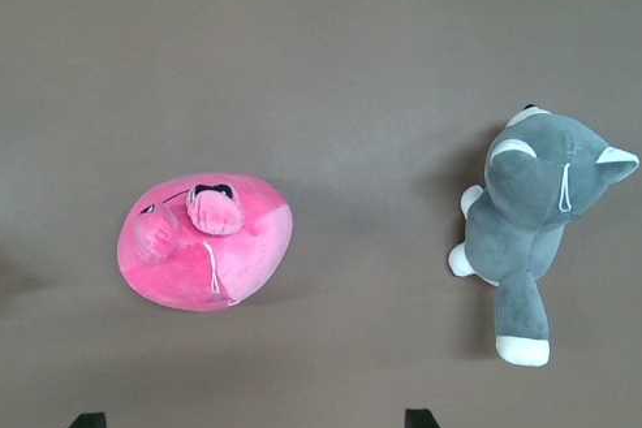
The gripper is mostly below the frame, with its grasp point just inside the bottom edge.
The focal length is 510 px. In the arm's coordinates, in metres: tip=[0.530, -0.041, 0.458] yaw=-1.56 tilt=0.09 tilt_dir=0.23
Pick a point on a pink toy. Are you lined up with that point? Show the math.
Pink toy: pixel (203, 240)
Where the gripper would land: (285, 273)
Gap right in the picture ≈ -0.071 m
Gap up in the picture ≈ 0.049 m
Picture right, in the arm's axes = (cos(yaw), sin(yaw)) = (cos(-1.56), sin(-1.56)) = (0.011, -1.000)
Picture up, in the arm's axes = (-sin(yaw), cos(yaw)) = (1.000, 0.011)
Move = gap right × picture right + gap up × picture up = -0.071 × (0.011, -1.000) + 0.049 × (1.000, 0.011) = (0.048, 0.072) m
Goal = tip + move = (0.530, -0.041) + (0.048, 0.072) = (0.578, 0.031) m
Distance to move = √(0.048² + 0.072²) = 0.087 m
Lined up (within 0.02 m)? 0.087 ≥ 0.02, so no
